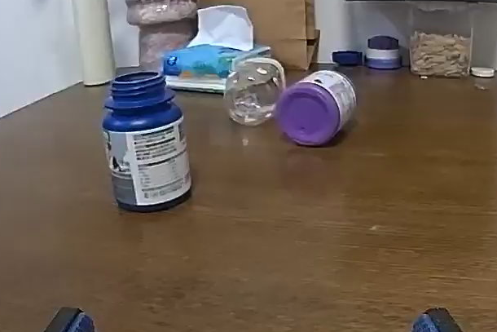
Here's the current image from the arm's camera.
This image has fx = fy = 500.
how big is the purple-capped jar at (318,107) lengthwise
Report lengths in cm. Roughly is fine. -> 9 cm.
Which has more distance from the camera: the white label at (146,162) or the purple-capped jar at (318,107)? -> The purple-capped jar.
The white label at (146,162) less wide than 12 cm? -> Yes.
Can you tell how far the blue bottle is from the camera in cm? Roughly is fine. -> 36 cm.
